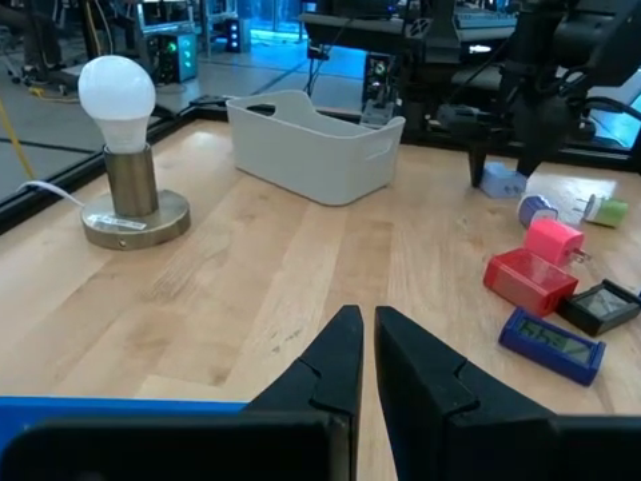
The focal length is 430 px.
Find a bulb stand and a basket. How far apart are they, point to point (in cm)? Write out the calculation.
Bulb stand: at (134, 218), depth ≈ 40.3 cm
Basket: at (321, 155), depth ≈ 46.6 cm
Gap in the image plane ≈ 18.8 cm
Depth gap = 46.6 - 40.3 = 6.3 cm
Straight-line distance = sqrt(gap in the image plane^2 + depth gap^2) = sqrt(18.8^2 + 6.3^2) = 19.8 cm
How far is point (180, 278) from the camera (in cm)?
36.1
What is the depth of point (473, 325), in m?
0.34
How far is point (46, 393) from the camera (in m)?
0.26
